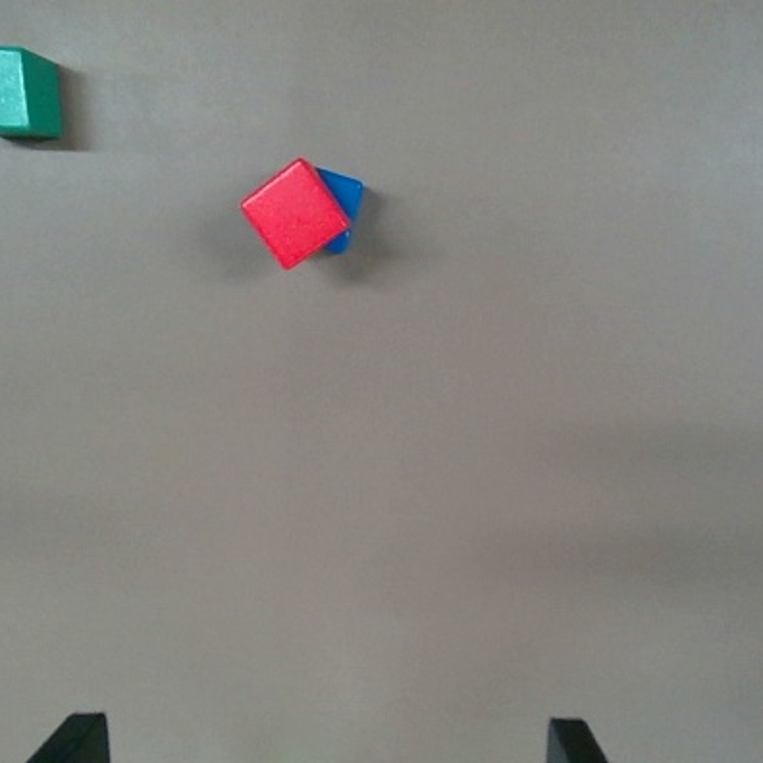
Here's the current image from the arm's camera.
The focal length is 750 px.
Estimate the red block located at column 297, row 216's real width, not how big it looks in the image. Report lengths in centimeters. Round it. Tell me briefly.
5 cm, roughly.
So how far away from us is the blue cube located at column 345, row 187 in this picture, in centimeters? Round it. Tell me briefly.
Approximately 50 cm.
